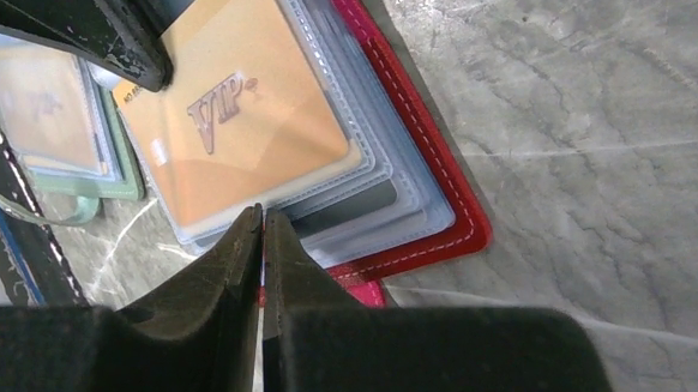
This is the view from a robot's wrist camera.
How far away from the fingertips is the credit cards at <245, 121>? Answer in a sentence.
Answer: The straight-line distance between the gripper tips and the credit cards at <245, 121> is 2.8cm.
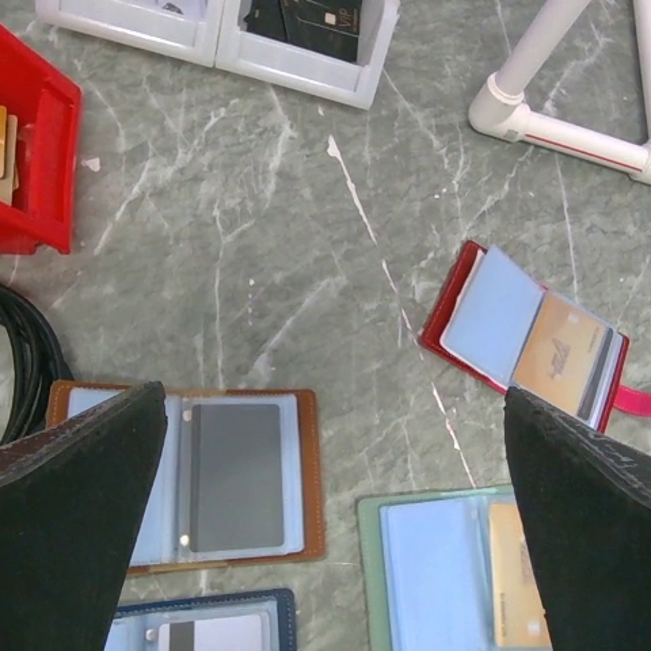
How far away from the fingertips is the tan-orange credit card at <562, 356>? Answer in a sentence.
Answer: The straight-line distance between the gripper tips and the tan-orange credit card at <562, 356> is 33.5cm.
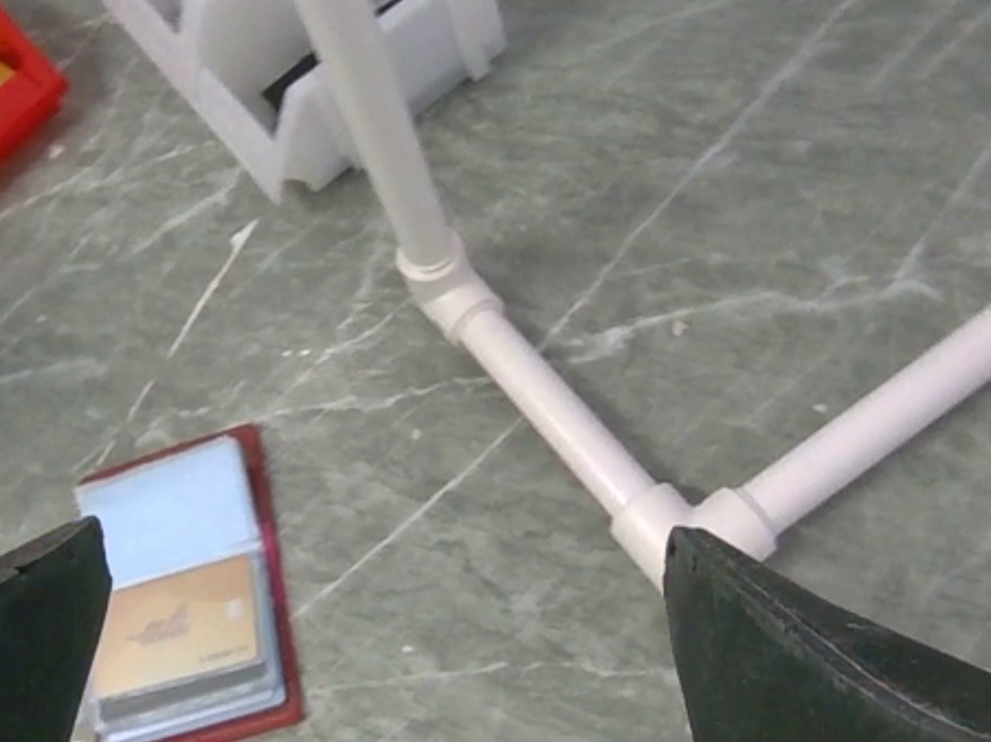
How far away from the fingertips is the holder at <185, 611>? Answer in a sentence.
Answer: The straight-line distance between the gripper tips and the holder at <185, 611> is 33.8cm.
